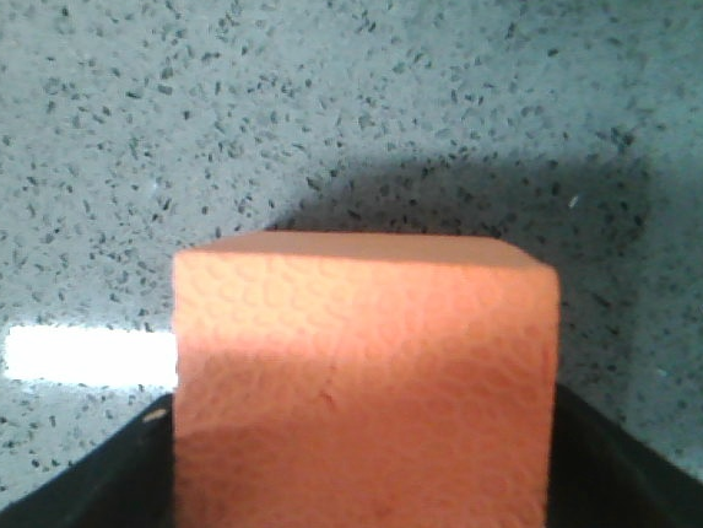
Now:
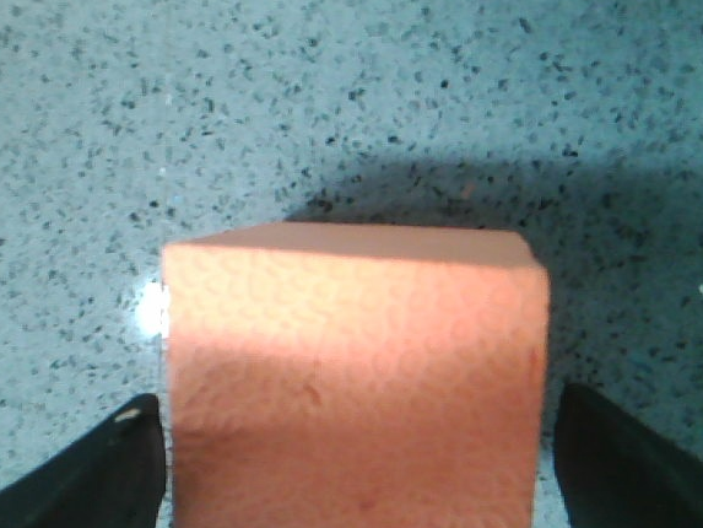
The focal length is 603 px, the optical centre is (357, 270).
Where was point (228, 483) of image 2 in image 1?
moved
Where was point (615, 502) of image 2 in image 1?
on the gripper
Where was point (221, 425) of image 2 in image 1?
moved
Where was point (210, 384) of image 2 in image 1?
moved
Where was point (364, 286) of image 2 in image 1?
moved
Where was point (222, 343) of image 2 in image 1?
moved
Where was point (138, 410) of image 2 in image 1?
on the gripper
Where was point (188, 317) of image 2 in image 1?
moved
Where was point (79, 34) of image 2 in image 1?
out of view
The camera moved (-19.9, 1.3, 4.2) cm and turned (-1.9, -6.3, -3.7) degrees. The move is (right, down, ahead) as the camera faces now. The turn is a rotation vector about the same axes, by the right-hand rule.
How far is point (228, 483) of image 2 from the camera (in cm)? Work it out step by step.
Match in image 1: it moved, so can't triangulate
Depth ≈ 9.9 cm
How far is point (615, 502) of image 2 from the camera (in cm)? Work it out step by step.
Match in image 1: it moves with the camera, so can't triangulate
Depth ≈ 9.2 cm
